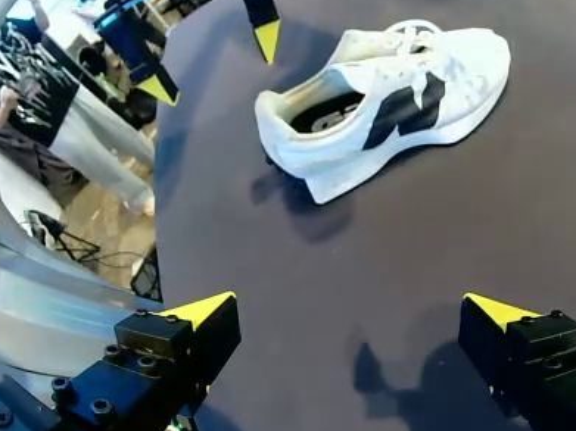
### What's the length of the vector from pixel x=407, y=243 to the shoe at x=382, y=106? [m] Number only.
0.127

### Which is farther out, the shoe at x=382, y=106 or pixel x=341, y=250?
pixel x=341, y=250

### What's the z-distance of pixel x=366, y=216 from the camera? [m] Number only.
0.299

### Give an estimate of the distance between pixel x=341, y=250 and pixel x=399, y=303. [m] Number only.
0.078

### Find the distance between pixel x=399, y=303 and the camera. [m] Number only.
0.255

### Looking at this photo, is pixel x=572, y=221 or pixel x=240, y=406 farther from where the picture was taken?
pixel x=240, y=406

